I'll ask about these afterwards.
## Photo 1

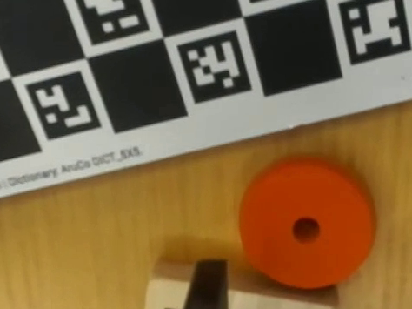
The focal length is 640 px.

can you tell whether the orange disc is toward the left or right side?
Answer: Right
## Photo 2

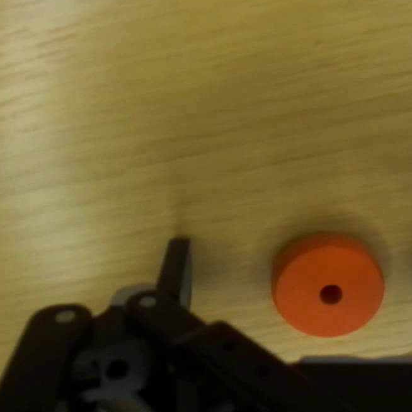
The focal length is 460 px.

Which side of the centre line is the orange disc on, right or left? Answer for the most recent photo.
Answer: Right
